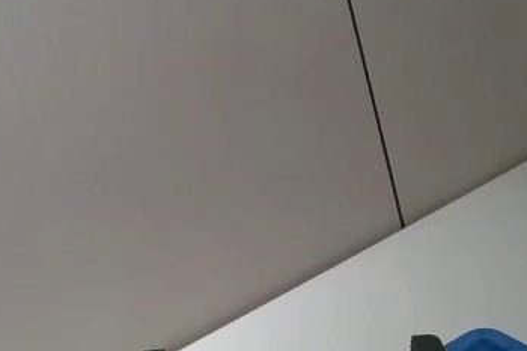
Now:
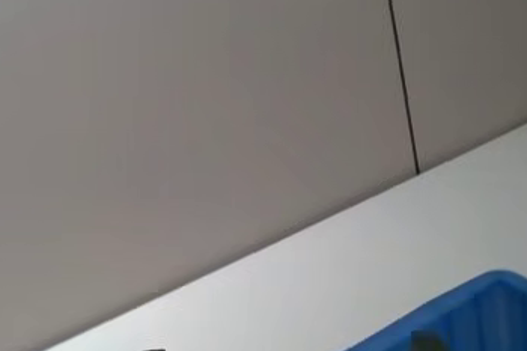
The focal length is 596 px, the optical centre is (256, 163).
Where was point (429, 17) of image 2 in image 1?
[403, 74]
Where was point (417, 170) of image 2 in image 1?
[402, 224]
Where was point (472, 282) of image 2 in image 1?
[455, 342]
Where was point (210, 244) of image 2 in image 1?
[197, 309]
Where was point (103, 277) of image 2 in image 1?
[90, 349]
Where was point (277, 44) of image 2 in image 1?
[256, 108]
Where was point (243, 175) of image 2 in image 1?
[227, 238]
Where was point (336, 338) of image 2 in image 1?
out of view
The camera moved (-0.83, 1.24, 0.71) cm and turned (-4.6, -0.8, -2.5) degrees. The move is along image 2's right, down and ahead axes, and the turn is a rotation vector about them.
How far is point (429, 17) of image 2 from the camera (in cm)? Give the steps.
Same point in image 1: (403, 74)
Lens distortion: small
Without the rotation = (403, 74) rotated by (4.6, 0.8, 2.5) degrees = (419, 31)
Shift in y = 31 − 17 = 14 px
Pixels from centre = 31 − 163 = -132 px
Depth = (focal length × move down − pixels from centre × move ahead) ÷ shift = (596 × 1.24 − (-132) × 0.71) ÷ 14 = (739.04 − (-93.72)) ÷ 14 = 832.76 ÷ 14 = 59.5 cm
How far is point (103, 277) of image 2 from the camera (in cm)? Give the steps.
Same point in image 1: (90, 349)
Lens distortion: small
Without the rotation = (90, 349) rotated by (4.6, 0.8, 2.5) degrees = (96, 290)
Shift in y = 290 − 277 = 13 px
Pixels from centre = 290 − 163 = 127 px
Depth = (focal length × move down − pixels from centre × move ahead) ÷ shift = (596 × 1.24 − 127 × 0.71) ÷ 13 = (739.04 − 90.17) ÷ 13 = 648.87 ÷ 13 = 49.9 cm
